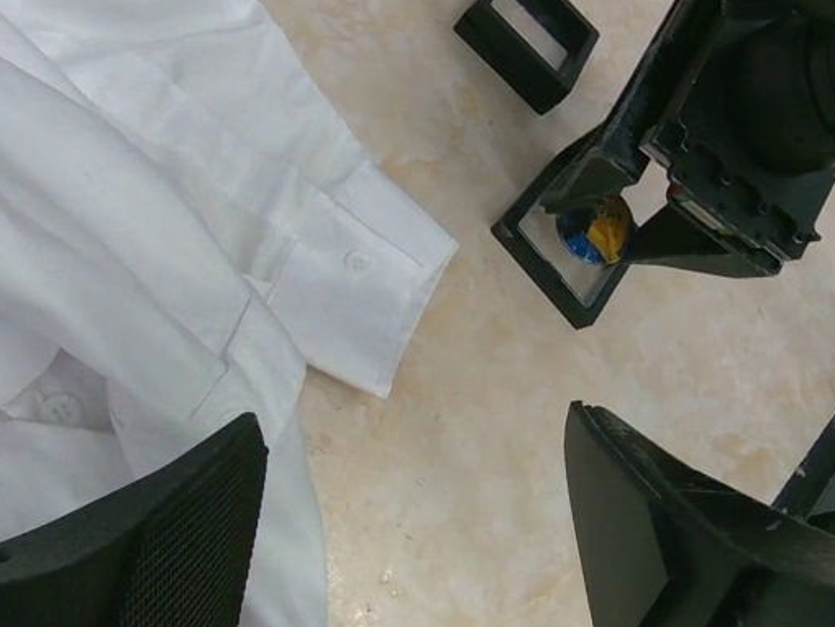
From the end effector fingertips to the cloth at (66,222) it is 9.9 centimetres.
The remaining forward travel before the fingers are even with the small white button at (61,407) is 3.2 centimetres.
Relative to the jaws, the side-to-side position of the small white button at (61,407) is 10.3 centimetres left.
